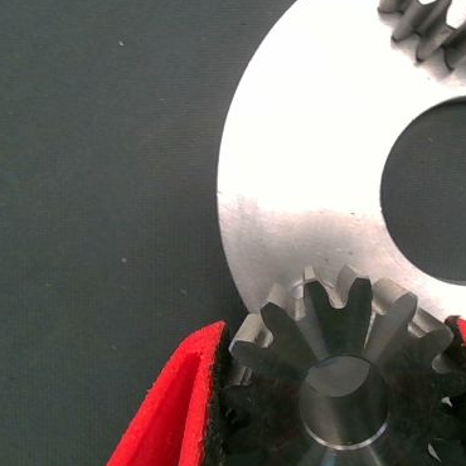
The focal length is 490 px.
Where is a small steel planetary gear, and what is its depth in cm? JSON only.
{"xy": [307, 392], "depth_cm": 8.5}
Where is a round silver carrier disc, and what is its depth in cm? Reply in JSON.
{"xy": [330, 93], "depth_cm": 12.7}
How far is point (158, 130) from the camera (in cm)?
13.5
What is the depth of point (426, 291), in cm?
13.1
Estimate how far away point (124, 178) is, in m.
0.136
